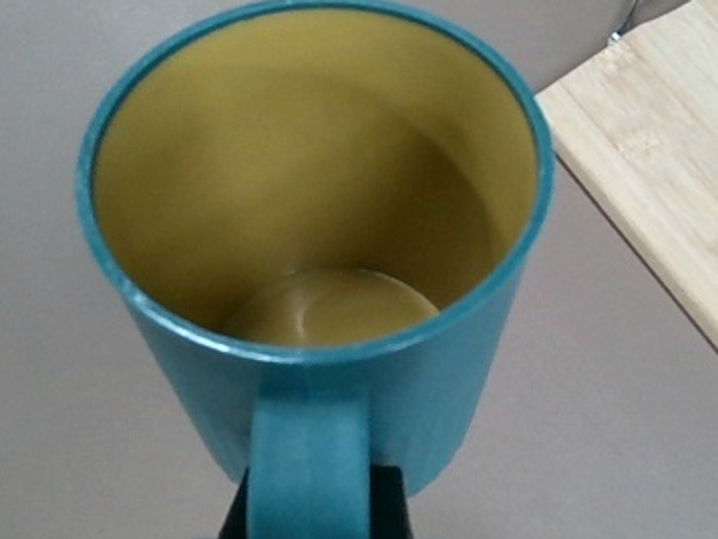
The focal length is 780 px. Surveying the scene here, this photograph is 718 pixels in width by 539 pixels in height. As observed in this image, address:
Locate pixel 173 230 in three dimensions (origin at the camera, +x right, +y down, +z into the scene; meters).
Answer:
(-0.041, -0.009, 0.174)

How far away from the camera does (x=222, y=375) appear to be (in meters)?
0.122

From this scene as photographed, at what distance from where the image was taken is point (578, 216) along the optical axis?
0.412 meters

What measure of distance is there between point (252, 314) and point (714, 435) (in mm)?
274

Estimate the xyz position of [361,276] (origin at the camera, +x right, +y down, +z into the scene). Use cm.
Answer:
(0.1, 0.2, 22.1)

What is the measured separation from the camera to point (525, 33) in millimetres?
439

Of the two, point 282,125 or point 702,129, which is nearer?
point 282,125

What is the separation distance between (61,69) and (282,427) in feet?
1.267

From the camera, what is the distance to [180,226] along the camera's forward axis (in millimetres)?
175

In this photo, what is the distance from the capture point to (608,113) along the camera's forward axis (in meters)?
0.407

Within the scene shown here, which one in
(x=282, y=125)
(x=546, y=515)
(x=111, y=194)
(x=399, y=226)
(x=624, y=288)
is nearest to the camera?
(x=111, y=194)

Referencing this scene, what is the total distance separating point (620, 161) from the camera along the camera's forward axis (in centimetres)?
40.1

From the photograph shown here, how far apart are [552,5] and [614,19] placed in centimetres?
3.6

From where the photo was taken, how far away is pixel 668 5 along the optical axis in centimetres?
43.8

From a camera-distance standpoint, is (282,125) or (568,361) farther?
(568,361)

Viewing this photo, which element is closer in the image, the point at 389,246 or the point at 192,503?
the point at 389,246

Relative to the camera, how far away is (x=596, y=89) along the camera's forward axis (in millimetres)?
410

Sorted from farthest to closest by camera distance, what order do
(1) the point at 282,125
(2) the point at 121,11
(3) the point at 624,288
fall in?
(2) the point at 121,11
(3) the point at 624,288
(1) the point at 282,125

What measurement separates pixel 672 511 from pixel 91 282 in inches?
12.39

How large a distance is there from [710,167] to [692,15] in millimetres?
89

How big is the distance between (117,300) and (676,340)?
289mm

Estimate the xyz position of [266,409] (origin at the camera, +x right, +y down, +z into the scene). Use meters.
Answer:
(-0.014, 0.021, 0.121)

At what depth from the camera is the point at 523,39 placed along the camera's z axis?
43.8 cm
